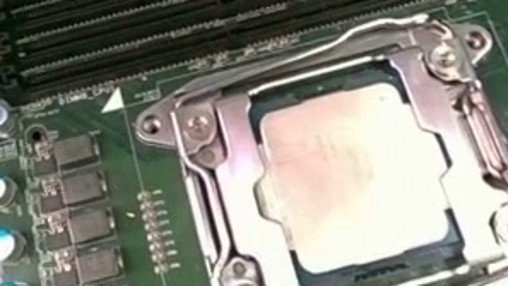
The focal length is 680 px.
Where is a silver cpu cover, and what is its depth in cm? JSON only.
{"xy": [372, 170], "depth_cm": 17.3}
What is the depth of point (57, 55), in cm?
19.5
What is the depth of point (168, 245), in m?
0.177
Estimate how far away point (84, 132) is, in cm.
18.9
